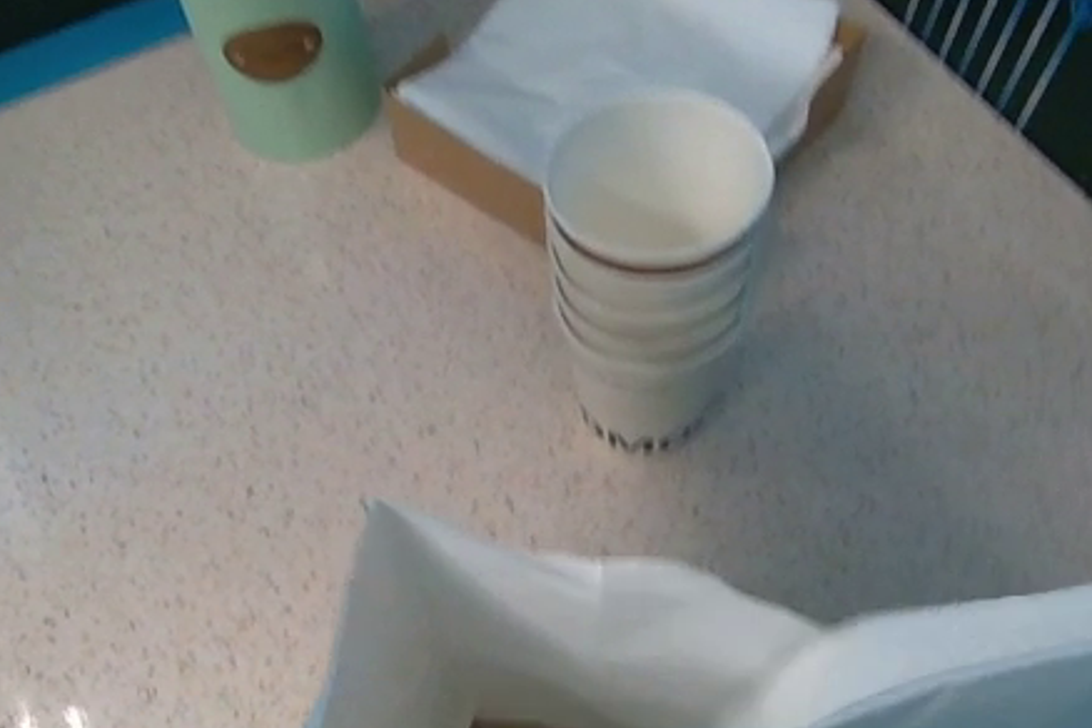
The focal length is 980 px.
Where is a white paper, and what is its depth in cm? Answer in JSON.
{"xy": [599, 26], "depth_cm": 62.2}
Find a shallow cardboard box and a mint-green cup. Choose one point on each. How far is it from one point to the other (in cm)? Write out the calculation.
Shallow cardboard box: at (422, 143), depth ~ 60.3 cm
Mint-green cup: at (268, 1), depth ~ 54.4 cm
Gap in the image plane ~ 10.4 cm
Depth gap = 60.3 - 54.4 = 5.9 cm
Total distance = sqrt(gap in the image plane**2 + depth gap**2) = sqrt(10.4**2 + 5.9**2) = 12.0 cm
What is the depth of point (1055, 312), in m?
0.532
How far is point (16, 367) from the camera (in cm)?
59.2
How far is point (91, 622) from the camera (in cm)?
50.8
